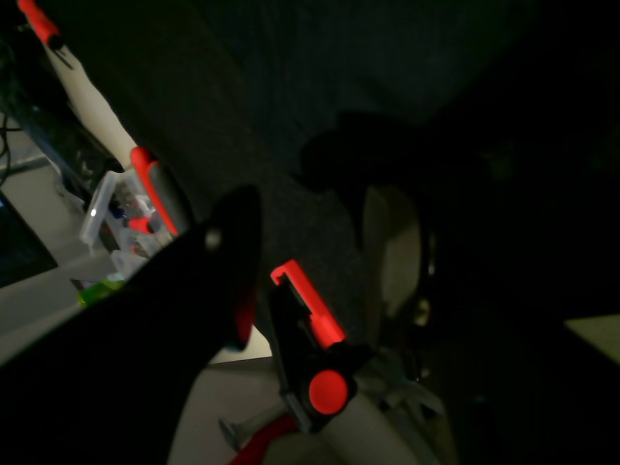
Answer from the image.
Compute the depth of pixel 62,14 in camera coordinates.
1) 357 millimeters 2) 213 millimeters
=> 1)
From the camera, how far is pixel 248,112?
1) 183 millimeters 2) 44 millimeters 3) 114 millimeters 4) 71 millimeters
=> 1)
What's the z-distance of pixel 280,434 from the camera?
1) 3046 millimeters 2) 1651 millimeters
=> 2)
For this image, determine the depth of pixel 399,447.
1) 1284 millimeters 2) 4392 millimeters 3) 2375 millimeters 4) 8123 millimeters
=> 1)
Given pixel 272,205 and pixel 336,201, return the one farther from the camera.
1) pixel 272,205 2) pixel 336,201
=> 1)
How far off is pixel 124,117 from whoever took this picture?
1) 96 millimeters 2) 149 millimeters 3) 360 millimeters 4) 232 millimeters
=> 3)
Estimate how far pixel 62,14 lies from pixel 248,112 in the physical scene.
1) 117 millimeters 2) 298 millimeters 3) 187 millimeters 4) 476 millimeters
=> 2)
